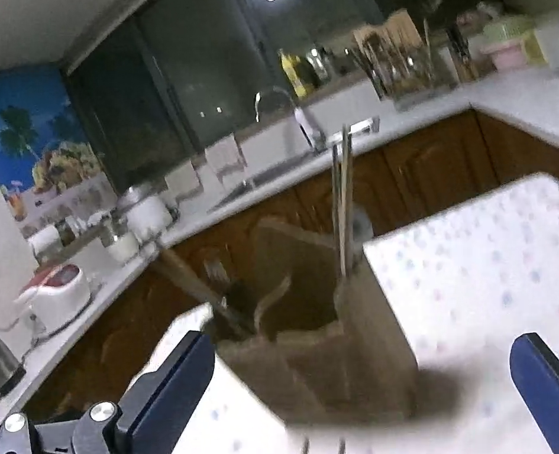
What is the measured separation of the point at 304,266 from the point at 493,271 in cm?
22.5

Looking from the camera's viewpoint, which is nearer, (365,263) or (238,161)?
(365,263)

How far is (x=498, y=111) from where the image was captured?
0.752 meters

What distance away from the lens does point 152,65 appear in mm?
2090

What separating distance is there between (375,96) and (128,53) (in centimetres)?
166.9

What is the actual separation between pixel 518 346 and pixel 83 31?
2.796m

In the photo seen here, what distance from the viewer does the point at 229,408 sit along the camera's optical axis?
40.9 centimetres

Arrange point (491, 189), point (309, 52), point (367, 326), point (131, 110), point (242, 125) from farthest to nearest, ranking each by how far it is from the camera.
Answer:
1. point (131, 110)
2. point (242, 125)
3. point (309, 52)
4. point (491, 189)
5. point (367, 326)

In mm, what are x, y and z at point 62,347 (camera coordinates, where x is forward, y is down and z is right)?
(1014, 383, -745)

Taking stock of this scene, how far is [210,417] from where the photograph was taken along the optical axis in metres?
0.412

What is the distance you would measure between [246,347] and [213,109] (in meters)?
2.012

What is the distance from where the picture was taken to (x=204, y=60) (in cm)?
200.5

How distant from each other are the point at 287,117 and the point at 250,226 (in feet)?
2.187

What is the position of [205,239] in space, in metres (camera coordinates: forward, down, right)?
(1.562, 0.051, -0.323)

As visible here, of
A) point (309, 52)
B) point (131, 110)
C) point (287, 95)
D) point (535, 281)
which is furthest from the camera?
point (131, 110)

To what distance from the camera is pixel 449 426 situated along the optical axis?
230 millimetres

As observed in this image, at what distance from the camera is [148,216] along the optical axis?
1893 mm

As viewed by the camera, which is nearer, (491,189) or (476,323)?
(476,323)

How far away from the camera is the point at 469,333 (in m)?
0.304

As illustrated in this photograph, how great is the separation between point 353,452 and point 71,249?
1915mm

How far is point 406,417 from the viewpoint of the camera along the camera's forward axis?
0.262 meters

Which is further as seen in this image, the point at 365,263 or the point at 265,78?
the point at 265,78

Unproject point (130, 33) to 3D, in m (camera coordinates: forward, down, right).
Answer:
(2.051, -1.254, -1.065)
